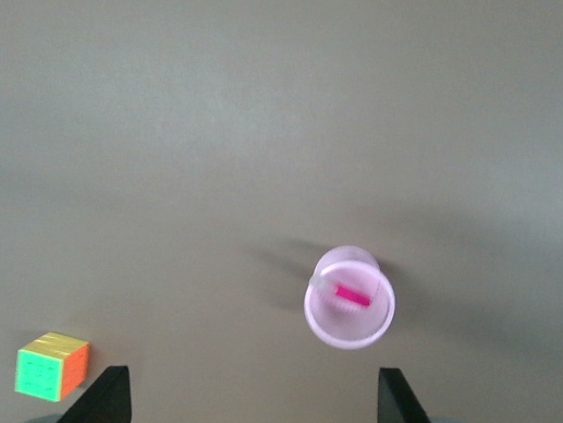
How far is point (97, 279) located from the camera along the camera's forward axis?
0.554m

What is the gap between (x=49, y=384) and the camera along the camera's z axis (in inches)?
20.34

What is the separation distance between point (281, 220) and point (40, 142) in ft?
1.075

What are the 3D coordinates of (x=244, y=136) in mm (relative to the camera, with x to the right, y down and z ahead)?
(-44, -88, 509)

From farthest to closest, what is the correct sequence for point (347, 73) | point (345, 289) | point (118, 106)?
point (118, 106) → point (347, 73) → point (345, 289)

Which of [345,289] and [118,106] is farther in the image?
[118,106]

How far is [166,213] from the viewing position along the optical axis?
532 mm

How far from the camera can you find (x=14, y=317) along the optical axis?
57.7 cm

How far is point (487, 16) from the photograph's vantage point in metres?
0.459

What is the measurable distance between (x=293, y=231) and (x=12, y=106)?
0.395 m

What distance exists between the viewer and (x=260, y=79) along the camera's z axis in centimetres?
50.0

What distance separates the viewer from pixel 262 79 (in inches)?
19.66

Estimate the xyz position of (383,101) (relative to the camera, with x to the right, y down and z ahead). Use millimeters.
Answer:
(116, -123, 483)

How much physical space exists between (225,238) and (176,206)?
2.89 inches

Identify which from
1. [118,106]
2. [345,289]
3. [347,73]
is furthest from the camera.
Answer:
[118,106]

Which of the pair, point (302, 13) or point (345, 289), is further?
point (302, 13)

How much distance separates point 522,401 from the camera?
49.6 cm

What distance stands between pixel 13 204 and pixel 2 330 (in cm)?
18.2

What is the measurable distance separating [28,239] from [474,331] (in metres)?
0.584

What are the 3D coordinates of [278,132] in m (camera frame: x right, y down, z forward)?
(-0.004, -0.093, 0.503)

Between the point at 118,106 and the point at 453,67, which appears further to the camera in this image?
the point at 118,106

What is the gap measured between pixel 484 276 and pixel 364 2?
33.8 centimetres

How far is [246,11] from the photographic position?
1.622 feet
